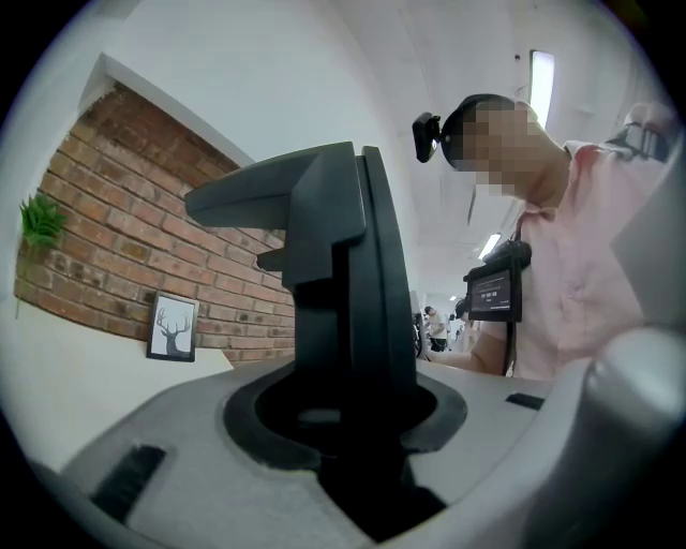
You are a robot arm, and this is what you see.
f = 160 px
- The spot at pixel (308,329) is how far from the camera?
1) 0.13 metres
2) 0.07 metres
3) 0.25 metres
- 2) 0.07 metres
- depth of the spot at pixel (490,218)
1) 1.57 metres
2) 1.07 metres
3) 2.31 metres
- 3) 2.31 metres
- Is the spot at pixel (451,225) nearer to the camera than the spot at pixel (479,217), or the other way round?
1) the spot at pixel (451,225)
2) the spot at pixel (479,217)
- 2) the spot at pixel (479,217)
